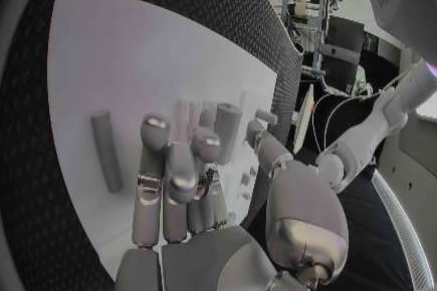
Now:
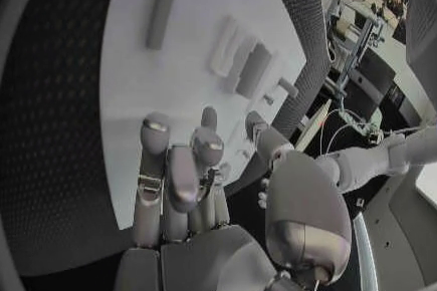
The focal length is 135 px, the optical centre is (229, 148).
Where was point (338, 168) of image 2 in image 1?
[339, 159]
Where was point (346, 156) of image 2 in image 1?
[344, 142]
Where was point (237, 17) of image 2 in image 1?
[188, 93]
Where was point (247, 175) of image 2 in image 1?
[255, 204]
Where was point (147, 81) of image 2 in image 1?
[126, 207]
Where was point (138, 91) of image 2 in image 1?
[122, 218]
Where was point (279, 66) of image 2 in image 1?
[251, 102]
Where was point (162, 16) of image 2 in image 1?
[110, 160]
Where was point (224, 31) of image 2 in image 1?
[180, 117]
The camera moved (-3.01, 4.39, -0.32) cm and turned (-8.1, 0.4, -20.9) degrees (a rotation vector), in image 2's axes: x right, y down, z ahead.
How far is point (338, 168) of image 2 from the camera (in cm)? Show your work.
In image 1: (339, 159)
Lens distortion: too large to triangulate
Estimated depth ~ 31.5 cm
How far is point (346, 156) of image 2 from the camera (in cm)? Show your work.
In image 1: (344, 142)
Lens distortion: too large to triangulate
Estimated depth ~ 32.5 cm
